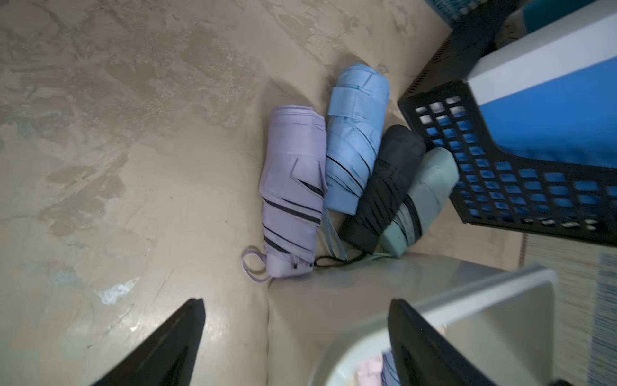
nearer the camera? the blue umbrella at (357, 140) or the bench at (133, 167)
the bench
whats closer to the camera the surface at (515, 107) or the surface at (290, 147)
the surface at (290, 147)
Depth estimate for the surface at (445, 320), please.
0.154 m
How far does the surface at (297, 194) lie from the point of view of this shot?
0.204 m
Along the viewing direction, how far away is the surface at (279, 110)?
0.204 m
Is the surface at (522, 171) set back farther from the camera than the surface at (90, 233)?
yes
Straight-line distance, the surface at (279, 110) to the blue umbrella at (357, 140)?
0.089 m
